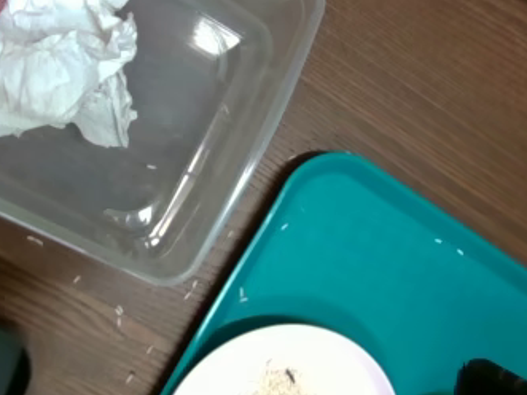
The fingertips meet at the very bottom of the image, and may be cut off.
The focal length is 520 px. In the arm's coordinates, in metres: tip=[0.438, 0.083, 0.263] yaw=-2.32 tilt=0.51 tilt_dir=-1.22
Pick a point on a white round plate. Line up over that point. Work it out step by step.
White round plate: pixel (306, 348)
Spot straight below the gripper: (124, 259)
Error right in the picture ≈ 0.139 m
Error up in the picture ≈ -0.079 m
Picture right, in the arm's axes = (cos(yaw), sin(yaw)) = (cos(-2.32), sin(-2.32)) = (-0.681, -0.732)
Picture up, in the arm's axes = (-sin(yaw), cos(yaw)) = (0.732, -0.681)
Move = error right * picture right + error up * picture up = 0.139 * (-0.681, -0.732) + (-0.079) * (0.732, -0.681) = (-0.152, -0.048) m
Goal = tip + move = (0.438, 0.083) + (-0.152, -0.048) = (0.286, 0.035) m
Distance to move = sqrt((-0.152)^2 + (-0.048)^2) = 0.159 m
Lined up before the move (within 0.02 m)? 0.159 >= 0.02, so no
